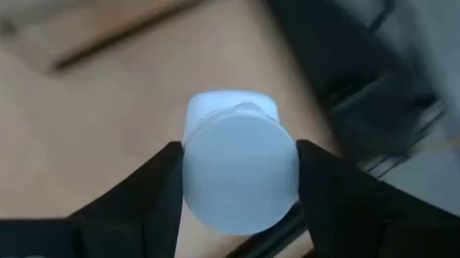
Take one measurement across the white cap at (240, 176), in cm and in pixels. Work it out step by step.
True span: about 5.1 cm
Edges: (240, 90), (240, 234)
Span in the image = 234 - 90 = 144 px
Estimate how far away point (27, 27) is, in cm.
27.7
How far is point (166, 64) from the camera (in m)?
0.31
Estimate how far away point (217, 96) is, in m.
0.12
